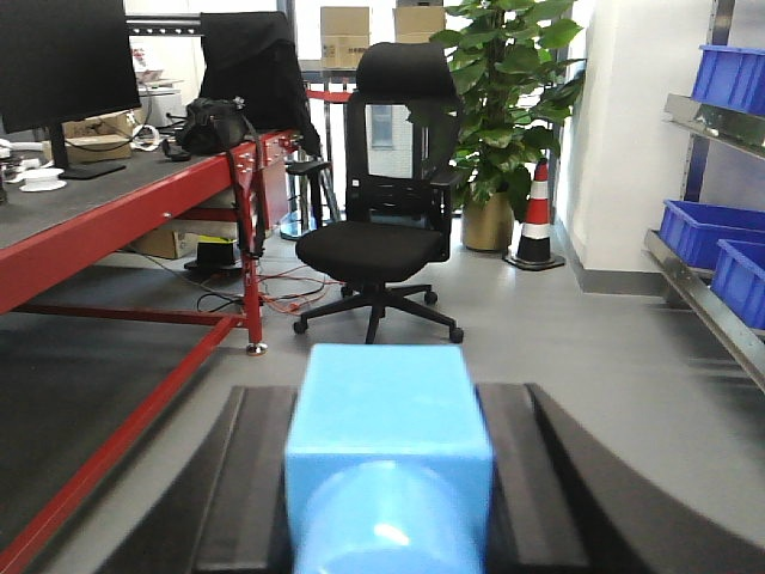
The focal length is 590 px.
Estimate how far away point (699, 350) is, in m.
2.143
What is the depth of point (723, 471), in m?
1.589
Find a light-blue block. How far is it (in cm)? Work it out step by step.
Position in the image: (389, 459)
Opposite edges: (286, 459), (493, 459)
Span in pixels = 493 − 286 = 207 px
Real span ≈ 2.9 cm
Depth = focal length × real span ÷ span in pixels = 590 × 2.9 ÷ 207 = 8.3 cm
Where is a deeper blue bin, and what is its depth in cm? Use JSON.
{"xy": [739, 274], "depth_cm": 170.3}
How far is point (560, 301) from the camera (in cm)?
252.0
